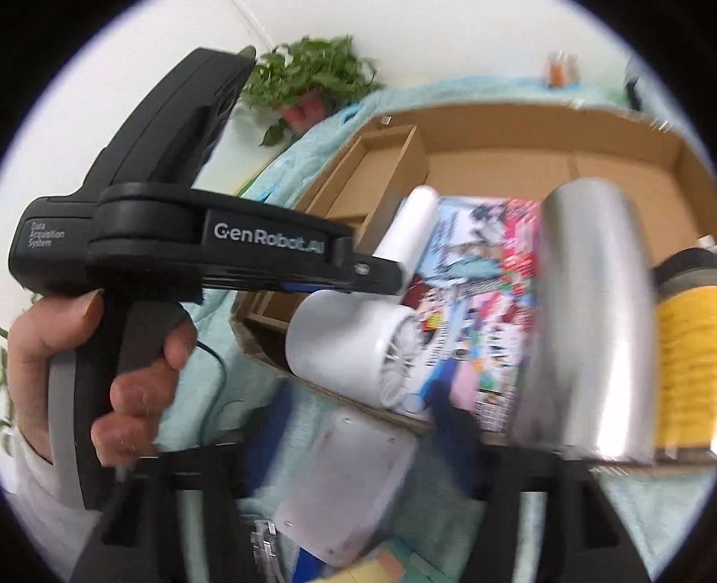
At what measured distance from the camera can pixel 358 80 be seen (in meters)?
0.664

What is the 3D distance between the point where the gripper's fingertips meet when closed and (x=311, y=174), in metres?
0.466

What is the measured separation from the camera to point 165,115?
0.248 feet

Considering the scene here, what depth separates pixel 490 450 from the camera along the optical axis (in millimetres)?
68

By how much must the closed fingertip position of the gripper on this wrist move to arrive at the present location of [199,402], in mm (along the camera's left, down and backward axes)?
(186, 71, -134)

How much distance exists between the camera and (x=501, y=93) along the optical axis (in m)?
0.431

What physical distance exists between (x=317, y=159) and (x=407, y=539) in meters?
0.588

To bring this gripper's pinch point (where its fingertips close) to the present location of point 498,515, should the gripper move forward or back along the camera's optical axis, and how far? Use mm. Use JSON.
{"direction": "back", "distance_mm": 85}

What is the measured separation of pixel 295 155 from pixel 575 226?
55.0 centimetres

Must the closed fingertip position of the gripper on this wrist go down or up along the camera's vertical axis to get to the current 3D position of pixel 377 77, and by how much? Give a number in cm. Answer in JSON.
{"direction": "up", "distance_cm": 80.0}

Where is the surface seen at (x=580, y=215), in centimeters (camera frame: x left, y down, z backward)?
(-11.2, -4.8, -10.1)

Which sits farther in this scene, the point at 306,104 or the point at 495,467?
the point at 306,104

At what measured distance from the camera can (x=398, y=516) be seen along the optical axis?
135mm

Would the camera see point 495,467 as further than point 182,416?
No

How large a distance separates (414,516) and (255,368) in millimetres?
199

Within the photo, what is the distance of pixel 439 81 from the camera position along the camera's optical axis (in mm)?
572

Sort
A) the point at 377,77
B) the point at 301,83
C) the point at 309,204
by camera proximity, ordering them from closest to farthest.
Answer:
the point at 309,204 → the point at 301,83 → the point at 377,77

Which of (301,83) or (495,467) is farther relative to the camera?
(301,83)

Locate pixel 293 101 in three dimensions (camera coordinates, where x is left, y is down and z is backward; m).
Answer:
(0.201, -0.622, -0.634)

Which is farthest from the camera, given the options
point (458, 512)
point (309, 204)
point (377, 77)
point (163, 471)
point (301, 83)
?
point (377, 77)

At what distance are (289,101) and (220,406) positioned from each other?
81.6 cm

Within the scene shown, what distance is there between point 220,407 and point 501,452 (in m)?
0.270

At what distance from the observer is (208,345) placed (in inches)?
12.22

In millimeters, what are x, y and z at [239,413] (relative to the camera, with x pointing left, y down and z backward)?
(116, 100, -234)

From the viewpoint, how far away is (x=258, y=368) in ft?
0.838

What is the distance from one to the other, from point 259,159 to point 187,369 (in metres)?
0.792

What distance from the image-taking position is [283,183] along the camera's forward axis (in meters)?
0.446
